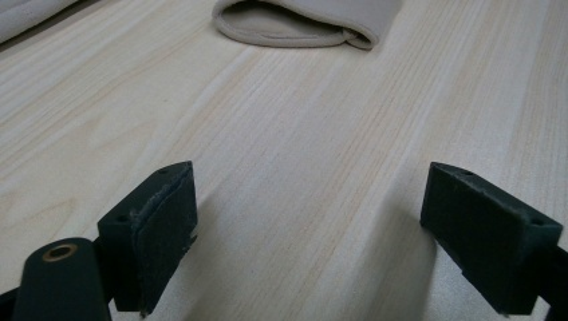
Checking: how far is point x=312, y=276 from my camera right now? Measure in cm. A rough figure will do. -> around 10 cm
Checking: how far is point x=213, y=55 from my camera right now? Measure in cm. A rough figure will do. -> around 14 cm
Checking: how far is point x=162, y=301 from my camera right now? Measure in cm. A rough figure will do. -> around 9 cm
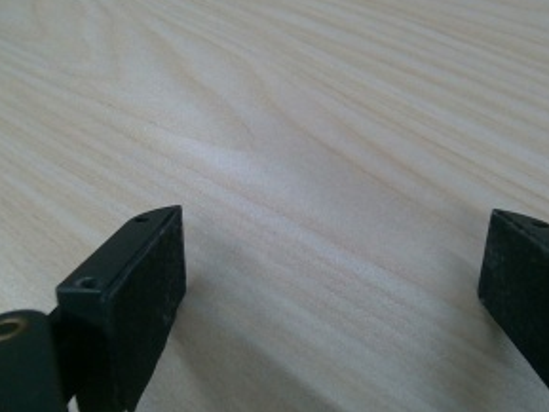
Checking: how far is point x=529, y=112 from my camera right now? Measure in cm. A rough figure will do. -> around 13 cm
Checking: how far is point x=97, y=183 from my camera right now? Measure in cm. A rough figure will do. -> around 12 cm
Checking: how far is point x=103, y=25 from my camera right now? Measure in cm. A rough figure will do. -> around 16 cm
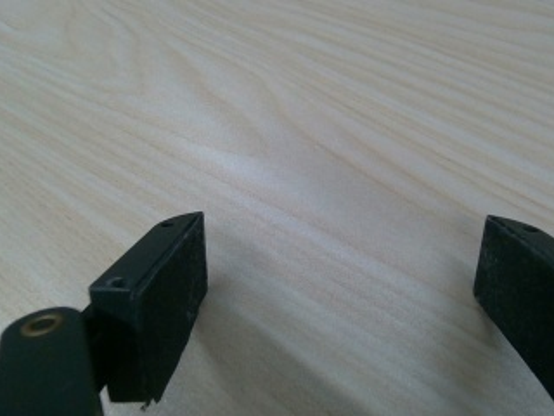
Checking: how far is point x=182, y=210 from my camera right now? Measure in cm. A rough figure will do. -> around 12 cm
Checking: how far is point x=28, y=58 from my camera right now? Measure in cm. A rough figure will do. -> around 16 cm
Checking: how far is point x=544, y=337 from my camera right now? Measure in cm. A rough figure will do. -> around 7 cm
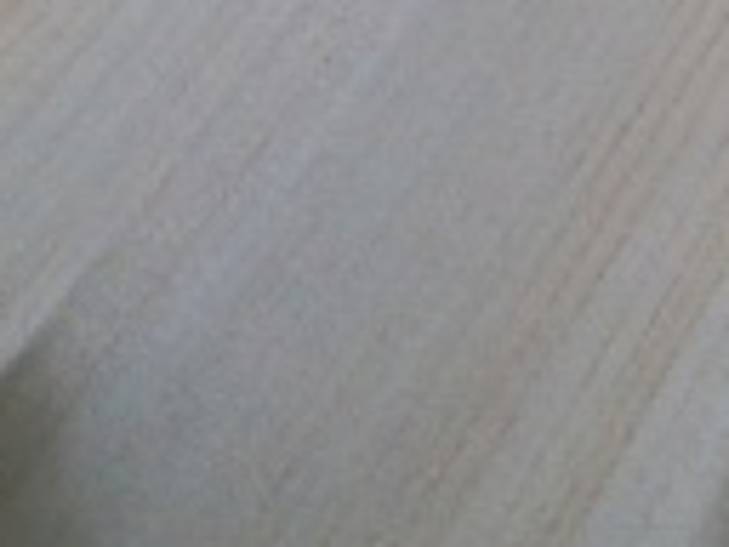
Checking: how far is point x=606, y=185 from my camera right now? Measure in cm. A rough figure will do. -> around 12 cm
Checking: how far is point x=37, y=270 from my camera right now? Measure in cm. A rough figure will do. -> around 11 cm
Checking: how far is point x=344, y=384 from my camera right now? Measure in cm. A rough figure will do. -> around 11 cm
